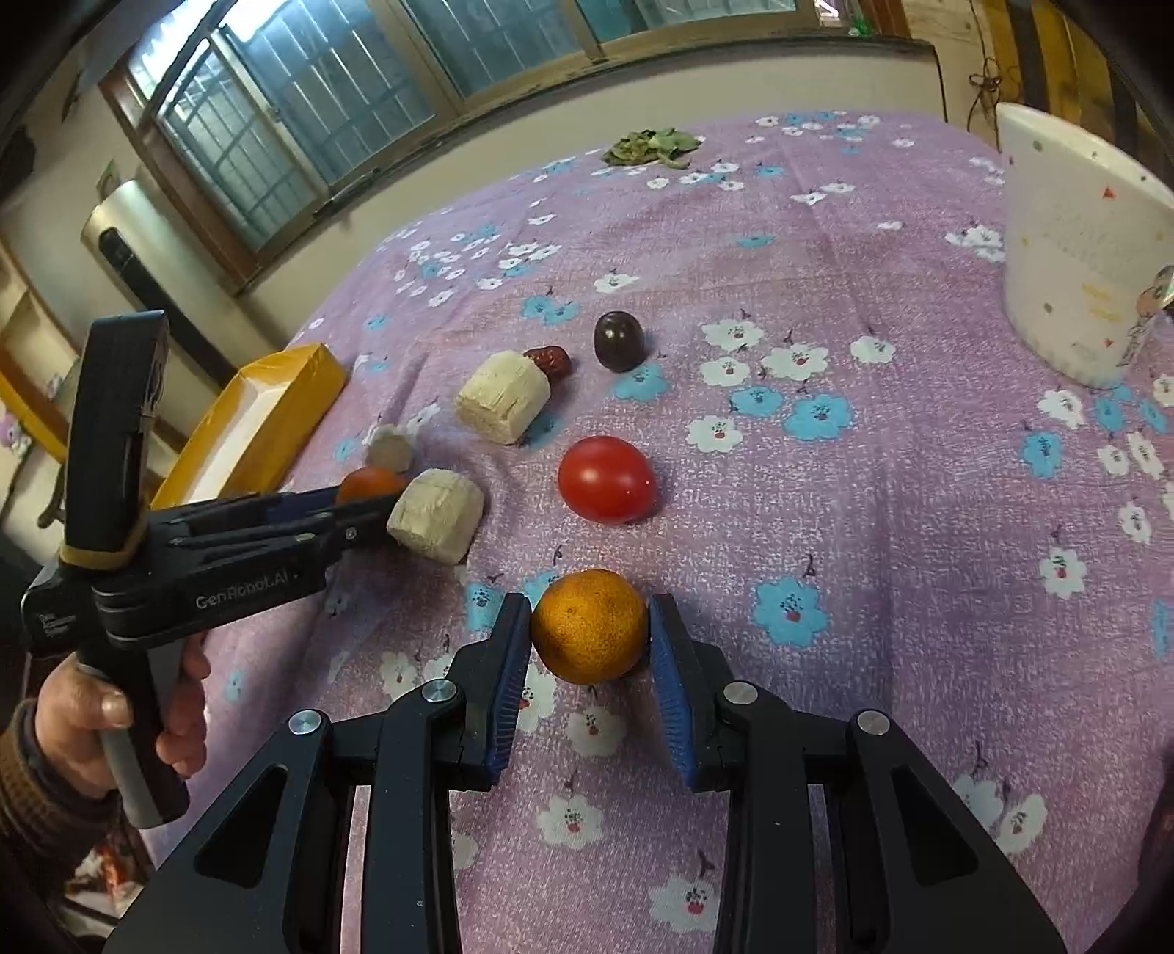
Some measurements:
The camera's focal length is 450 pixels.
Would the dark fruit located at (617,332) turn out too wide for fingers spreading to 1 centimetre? Yes.
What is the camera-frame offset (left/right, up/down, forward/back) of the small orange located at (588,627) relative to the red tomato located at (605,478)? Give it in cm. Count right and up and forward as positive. [-0.6, -3.8, -3.4]
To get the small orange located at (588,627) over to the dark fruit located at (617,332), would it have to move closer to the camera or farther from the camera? farther
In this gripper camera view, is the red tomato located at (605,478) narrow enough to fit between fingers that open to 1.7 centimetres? No.
